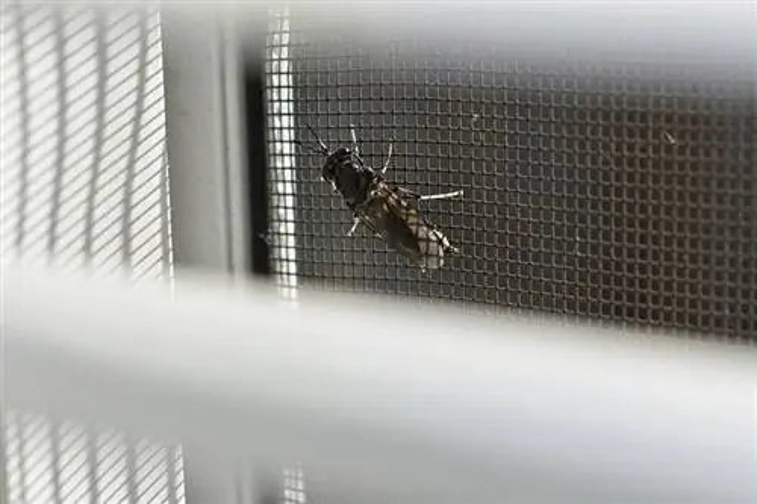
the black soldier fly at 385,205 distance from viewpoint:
22 centimeters
